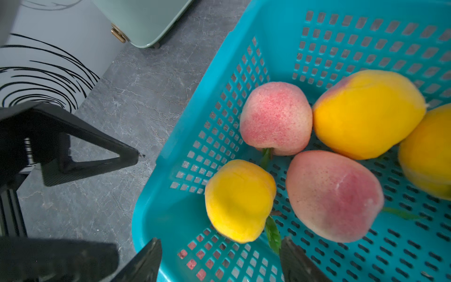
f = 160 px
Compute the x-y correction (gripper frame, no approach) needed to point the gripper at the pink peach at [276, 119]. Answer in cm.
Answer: right by 5.0, up by 3.9
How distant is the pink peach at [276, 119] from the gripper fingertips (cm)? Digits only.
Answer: 9.9
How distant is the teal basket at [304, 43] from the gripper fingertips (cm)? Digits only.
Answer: 19.3
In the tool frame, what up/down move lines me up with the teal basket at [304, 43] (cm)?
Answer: up by 10.0
